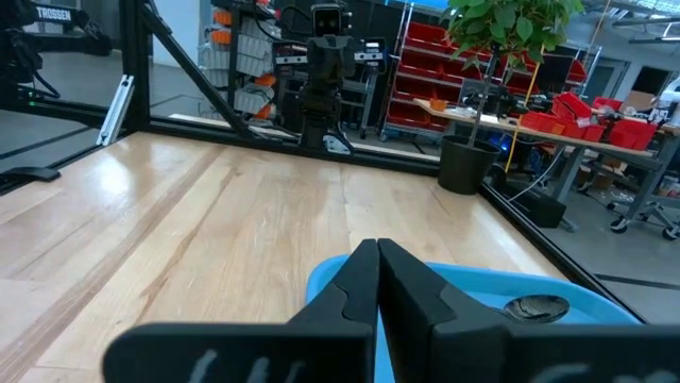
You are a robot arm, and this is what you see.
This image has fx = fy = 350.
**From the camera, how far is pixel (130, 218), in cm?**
39.4

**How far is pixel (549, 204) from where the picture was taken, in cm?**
264.0

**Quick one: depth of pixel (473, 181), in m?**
0.666

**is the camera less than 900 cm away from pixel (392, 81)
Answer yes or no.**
yes

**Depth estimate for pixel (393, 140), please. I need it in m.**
4.266

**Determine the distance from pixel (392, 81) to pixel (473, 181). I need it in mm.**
3637

